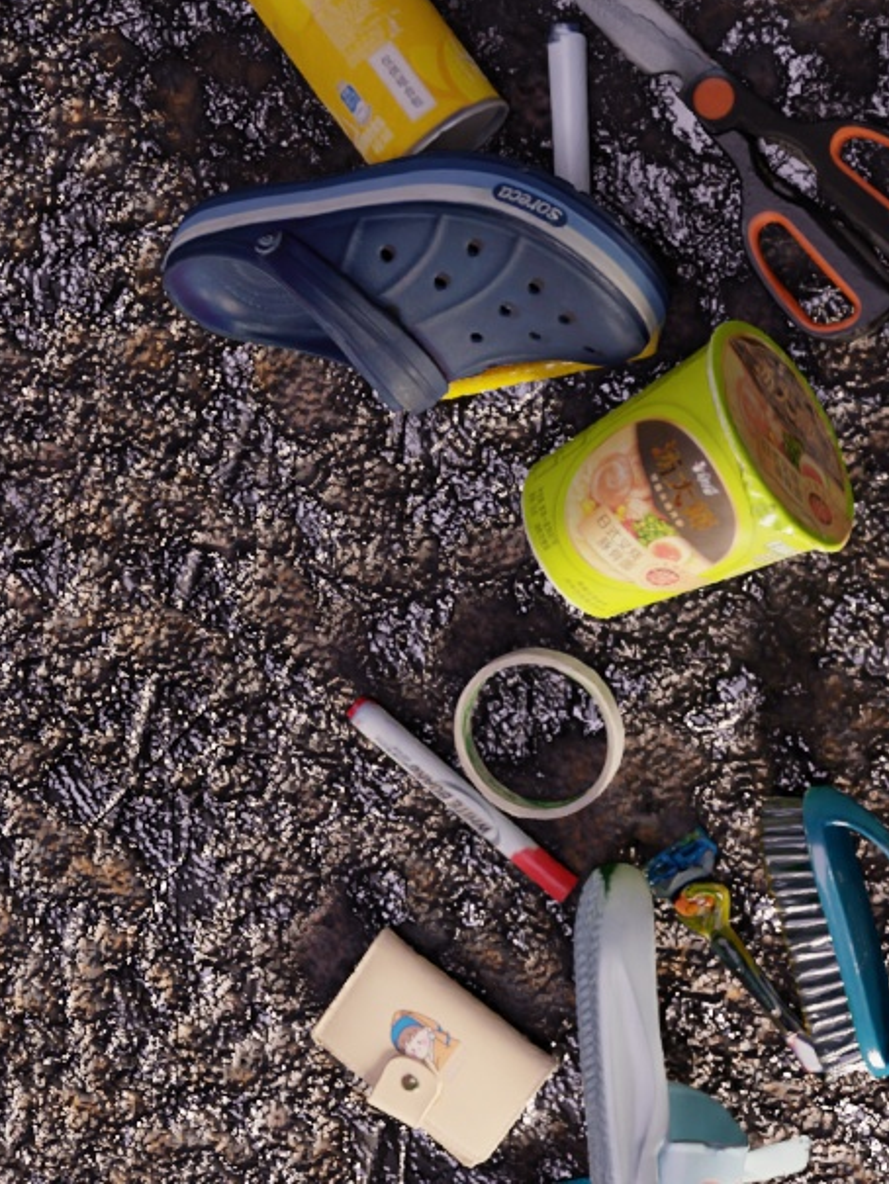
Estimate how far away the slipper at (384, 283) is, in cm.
80.7
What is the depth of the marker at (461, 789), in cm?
91.2
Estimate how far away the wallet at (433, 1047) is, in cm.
94.1
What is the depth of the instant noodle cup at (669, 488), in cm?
81.3
